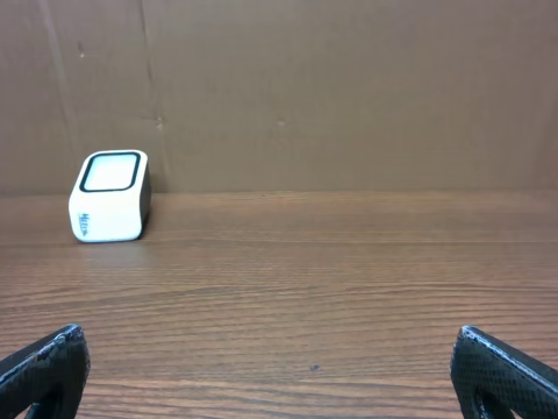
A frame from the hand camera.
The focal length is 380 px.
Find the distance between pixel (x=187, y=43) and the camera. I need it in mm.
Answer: 538
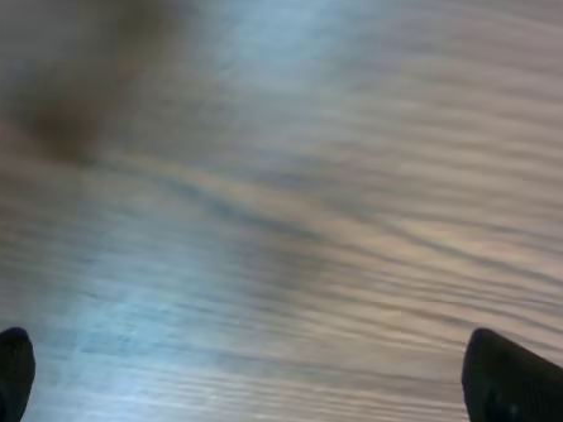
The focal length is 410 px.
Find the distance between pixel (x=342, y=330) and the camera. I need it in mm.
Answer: 177
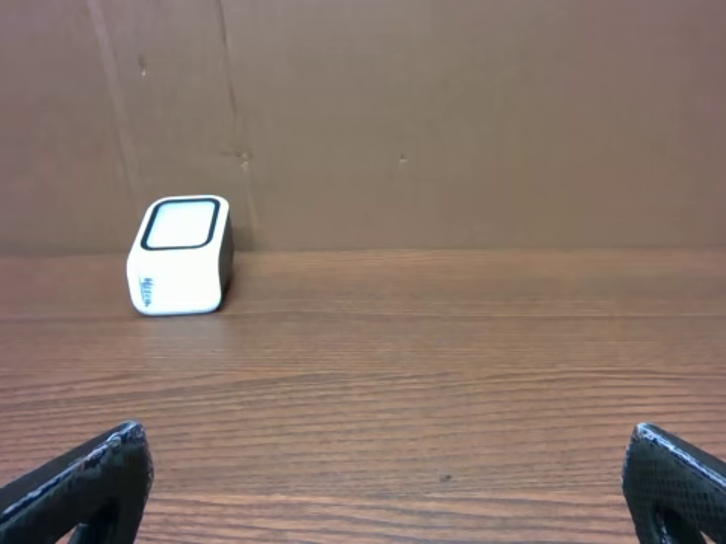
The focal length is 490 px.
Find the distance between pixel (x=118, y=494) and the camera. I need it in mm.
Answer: 86
